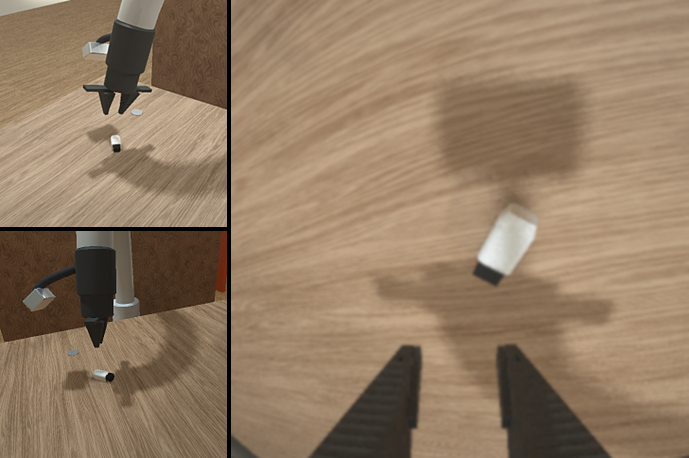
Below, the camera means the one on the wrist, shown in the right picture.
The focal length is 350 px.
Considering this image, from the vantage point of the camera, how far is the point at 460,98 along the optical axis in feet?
0.477

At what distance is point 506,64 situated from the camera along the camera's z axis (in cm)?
13.3

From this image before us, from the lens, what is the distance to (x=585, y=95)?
130 mm

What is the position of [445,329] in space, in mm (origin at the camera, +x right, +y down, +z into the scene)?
(-9, 64, 219)

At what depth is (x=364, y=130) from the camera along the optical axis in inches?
6.48

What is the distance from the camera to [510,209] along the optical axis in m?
0.155

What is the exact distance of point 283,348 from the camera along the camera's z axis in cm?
30.1

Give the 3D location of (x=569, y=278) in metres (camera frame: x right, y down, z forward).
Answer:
(0.057, 0.025, 0.175)

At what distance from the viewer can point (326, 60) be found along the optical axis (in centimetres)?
15.0

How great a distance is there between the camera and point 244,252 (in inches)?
9.50

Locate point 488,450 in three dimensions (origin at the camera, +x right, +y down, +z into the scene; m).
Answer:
(0.029, 0.214, 0.295)

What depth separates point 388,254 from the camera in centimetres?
20.0
